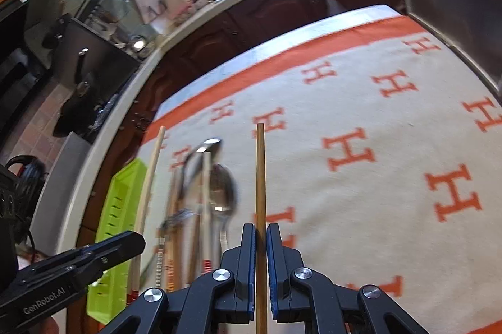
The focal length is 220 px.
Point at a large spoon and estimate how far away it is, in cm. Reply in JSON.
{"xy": [222, 186], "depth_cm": 25.1}
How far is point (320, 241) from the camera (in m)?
0.182
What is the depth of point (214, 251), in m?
0.237
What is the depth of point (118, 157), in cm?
57.8
